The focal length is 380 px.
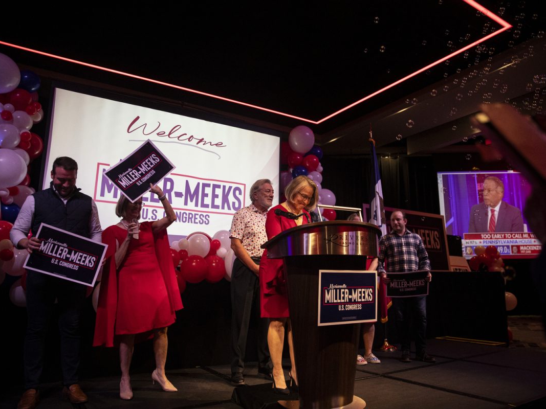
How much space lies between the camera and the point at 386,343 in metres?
4.71

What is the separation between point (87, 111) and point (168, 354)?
127 inches

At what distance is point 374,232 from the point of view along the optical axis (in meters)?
2.04

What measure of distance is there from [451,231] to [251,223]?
789 centimetres

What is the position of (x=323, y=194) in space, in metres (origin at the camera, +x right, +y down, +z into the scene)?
(0.84, -0.17, 6.35)

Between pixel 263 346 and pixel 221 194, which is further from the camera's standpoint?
pixel 221 194

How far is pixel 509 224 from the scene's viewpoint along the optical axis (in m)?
9.32

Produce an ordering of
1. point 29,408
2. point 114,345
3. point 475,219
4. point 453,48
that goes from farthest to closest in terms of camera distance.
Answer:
point 475,219
point 453,48
point 114,345
point 29,408

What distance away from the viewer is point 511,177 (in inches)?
379

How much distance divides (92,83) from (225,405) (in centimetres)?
534

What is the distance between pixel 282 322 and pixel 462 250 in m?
8.23

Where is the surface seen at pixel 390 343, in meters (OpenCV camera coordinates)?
(1.54, 1.82, 4.99)

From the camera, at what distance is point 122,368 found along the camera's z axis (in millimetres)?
2690

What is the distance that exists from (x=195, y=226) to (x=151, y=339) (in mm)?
2059

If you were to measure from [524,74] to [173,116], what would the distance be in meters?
5.41

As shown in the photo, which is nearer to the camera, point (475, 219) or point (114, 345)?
point (114, 345)

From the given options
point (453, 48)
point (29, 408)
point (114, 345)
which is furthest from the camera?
point (453, 48)

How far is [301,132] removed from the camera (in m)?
6.26

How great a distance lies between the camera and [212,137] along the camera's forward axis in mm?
5737

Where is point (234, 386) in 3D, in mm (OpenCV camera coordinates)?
(-304, 1448, 3028)

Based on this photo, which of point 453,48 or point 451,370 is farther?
point 453,48

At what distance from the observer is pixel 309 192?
2569mm

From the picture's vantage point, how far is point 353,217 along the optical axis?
4.12 m
